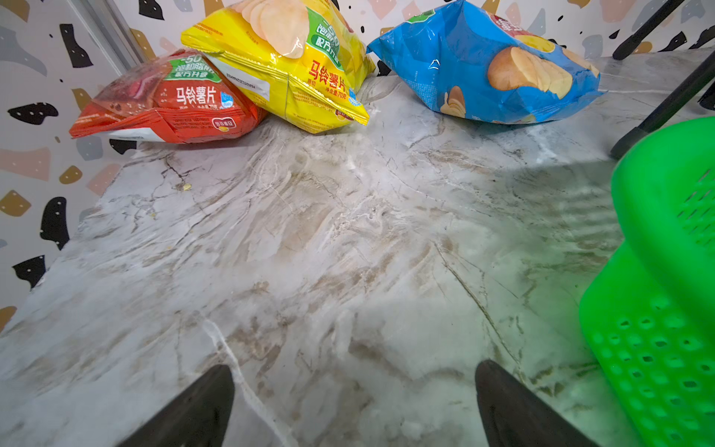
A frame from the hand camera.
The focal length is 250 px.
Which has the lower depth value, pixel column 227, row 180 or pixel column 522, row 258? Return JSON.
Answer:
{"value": "pixel column 522, row 258"}
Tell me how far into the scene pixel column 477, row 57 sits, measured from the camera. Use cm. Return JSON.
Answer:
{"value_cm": 22.4}
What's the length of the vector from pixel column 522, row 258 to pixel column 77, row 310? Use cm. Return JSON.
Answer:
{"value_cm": 32.9}
